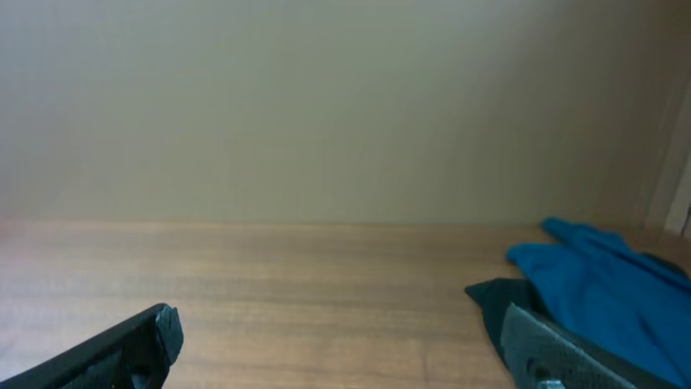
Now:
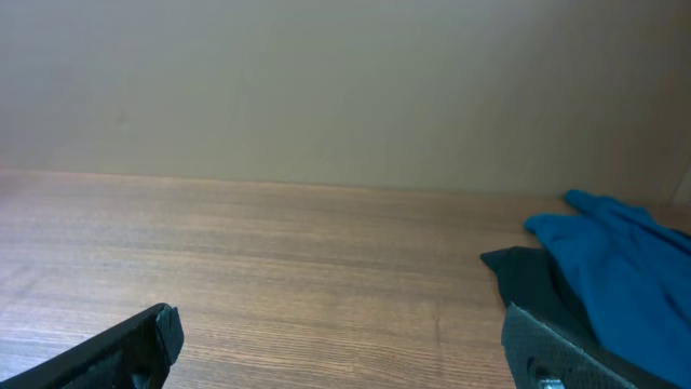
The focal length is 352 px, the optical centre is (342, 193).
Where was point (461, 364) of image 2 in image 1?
out of view
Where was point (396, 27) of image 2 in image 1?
[372, 73]
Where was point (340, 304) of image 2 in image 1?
[328, 346]
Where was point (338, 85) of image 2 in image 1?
[320, 128]
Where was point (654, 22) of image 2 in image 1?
[605, 63]
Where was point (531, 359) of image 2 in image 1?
on the gripper
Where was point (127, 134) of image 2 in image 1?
[114, 182]
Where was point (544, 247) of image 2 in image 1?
[526, 278]
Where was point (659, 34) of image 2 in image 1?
[610, 73]
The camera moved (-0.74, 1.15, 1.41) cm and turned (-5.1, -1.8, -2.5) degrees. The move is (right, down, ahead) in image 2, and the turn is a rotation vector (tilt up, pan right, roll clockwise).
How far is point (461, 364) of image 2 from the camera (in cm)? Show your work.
In image 1: out of view, so can't triangulate
Depth ≈ 30.3 cm
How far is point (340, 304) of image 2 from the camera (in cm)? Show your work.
In image 1: (328, 346)
Lens distortion: small
Without the rotation = (328, 346) rotated by (5.1, 1.8, 2.5) degrees = (334, 309)
Parallax in x = 334 - 340 = -6 px, too small to triangulate
Depth ≈ 36.8 cm
